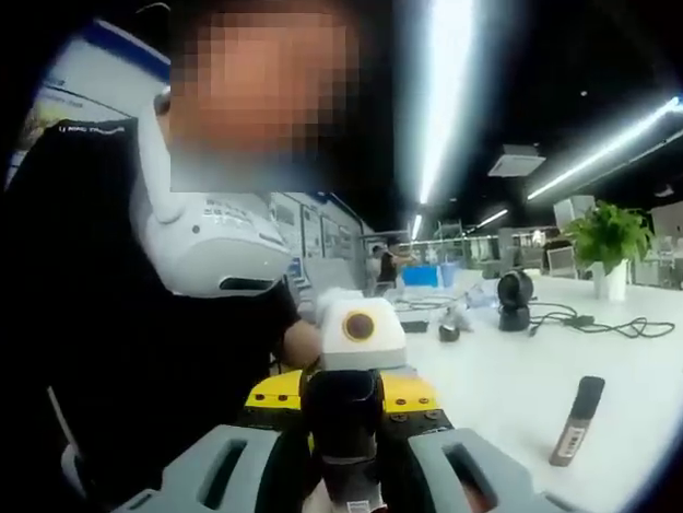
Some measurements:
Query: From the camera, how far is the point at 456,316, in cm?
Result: Depth: 61.1 cm.
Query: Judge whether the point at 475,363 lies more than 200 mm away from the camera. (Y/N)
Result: Y.
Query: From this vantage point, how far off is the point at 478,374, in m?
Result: 0.266 m or so.
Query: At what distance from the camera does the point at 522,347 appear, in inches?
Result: It's 12.0 in away.
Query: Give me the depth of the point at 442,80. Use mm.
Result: Looks like 1734 mm.
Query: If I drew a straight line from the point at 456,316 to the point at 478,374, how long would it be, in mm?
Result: About 372 mm, straight-line.
